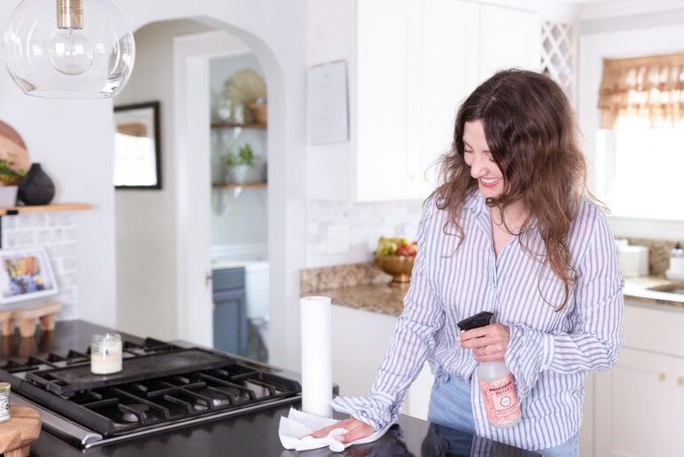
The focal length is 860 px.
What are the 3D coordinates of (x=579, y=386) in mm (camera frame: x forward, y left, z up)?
(1884, -524, -347)

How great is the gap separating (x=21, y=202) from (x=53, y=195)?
0.39ft

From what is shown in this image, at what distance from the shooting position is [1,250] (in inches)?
123

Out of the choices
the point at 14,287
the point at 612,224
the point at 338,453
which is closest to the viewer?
the point at 338,453

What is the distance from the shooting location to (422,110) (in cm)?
397

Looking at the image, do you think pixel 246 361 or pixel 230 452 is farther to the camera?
pixel 246 361

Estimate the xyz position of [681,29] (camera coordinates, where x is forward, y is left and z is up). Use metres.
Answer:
(4.23, -1.70, 0.99)

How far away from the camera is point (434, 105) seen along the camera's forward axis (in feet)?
13.2

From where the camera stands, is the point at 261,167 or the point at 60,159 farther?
the point at 261,167

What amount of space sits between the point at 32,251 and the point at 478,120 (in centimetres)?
203

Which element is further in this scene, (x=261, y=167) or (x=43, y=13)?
(x=261, y=167)

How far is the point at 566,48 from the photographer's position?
4675 millimetres

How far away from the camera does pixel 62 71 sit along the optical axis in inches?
69.3

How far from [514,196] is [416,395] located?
1.89 metres

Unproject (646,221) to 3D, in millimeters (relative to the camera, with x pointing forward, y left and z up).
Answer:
(4471, -1601, 37)

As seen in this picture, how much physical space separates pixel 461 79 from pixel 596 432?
1.75m

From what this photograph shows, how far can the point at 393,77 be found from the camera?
3.84 m

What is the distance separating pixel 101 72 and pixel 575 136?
100 cm

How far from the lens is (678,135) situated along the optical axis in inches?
174

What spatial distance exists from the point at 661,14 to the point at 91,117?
9.37ft

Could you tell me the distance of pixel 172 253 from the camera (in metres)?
4.93

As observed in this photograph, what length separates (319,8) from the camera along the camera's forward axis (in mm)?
3850

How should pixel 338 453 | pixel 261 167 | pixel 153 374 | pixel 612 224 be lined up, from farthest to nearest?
pixel 261 167
pixel 612 224
pixel 153 374
pixel 338 453
